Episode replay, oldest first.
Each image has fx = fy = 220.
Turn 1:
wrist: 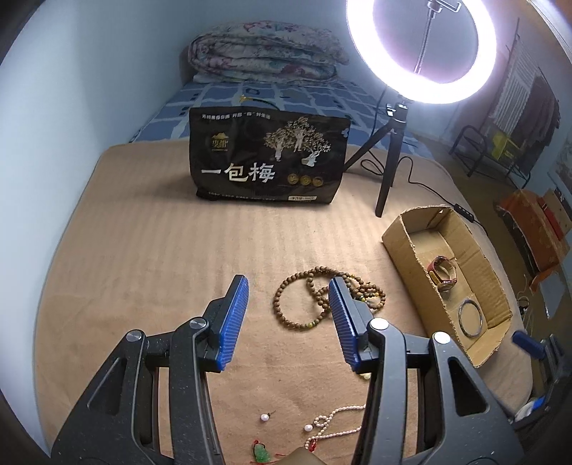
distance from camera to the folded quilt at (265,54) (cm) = 76.1
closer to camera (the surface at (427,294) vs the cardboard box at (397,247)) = surface at (427,294)
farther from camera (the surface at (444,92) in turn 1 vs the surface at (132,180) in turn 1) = surface at (132,180) in turn 1
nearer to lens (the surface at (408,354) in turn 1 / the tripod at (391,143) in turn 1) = surface at (408,354) in turn 1
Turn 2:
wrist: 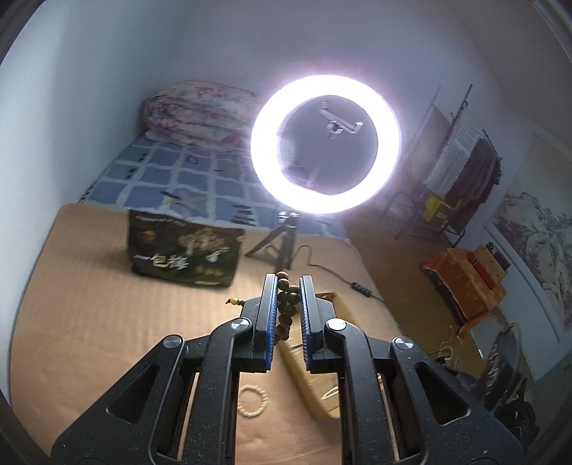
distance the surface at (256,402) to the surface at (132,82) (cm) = 109.5
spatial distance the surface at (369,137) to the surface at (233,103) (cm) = 82.0
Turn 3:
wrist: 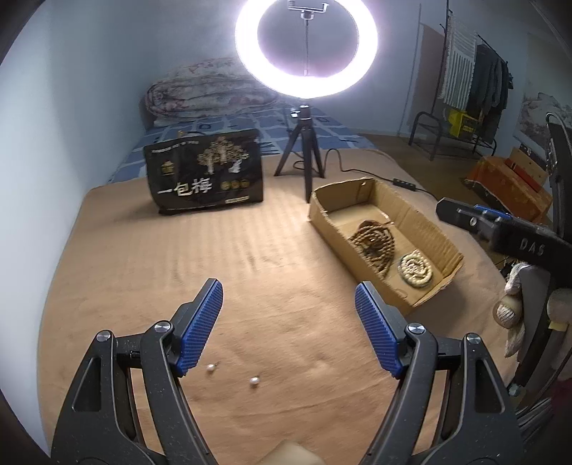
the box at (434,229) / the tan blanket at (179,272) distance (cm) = 44.4
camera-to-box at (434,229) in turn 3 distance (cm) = 33.3
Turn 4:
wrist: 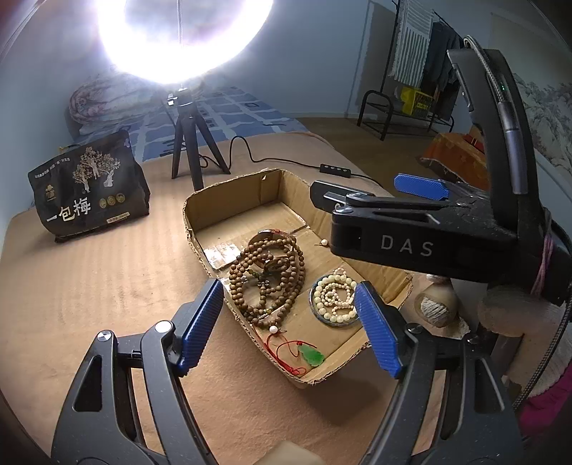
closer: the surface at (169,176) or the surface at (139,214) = surface at (139,214)
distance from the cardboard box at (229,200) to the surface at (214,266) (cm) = 10.2
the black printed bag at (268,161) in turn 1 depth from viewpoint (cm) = 32.0
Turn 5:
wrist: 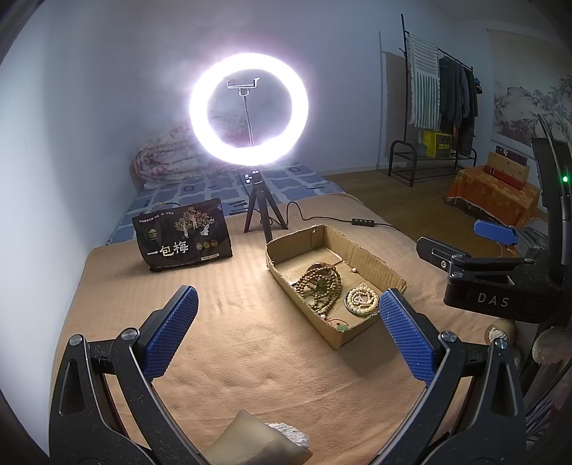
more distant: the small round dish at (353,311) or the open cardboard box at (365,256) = open cardboard box
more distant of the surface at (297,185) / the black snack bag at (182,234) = surface at (297,185)
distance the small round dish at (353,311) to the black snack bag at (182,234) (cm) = 41.5
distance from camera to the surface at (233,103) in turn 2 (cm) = 91.8
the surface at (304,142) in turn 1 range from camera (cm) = 30.7
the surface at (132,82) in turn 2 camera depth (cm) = 58.2
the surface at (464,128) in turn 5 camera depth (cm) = 166.7
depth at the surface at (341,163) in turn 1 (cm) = 32.4
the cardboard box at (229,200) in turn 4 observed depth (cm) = 31.7
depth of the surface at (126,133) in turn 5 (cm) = 94.2
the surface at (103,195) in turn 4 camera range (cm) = 26.5
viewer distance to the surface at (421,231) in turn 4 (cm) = 6.5
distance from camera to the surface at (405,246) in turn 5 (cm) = 53.2
